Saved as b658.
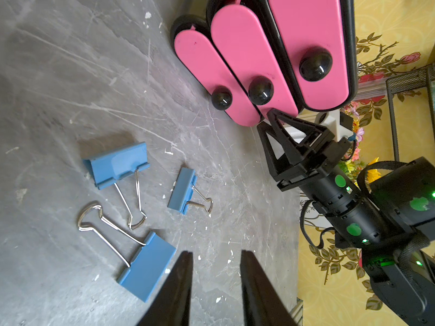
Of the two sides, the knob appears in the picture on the right.
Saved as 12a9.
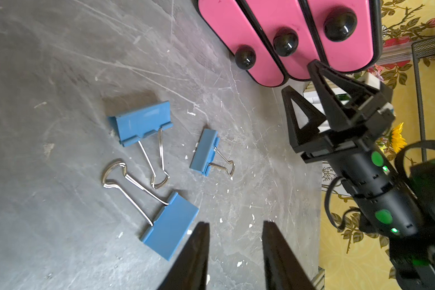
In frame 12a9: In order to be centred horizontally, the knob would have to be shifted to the left.
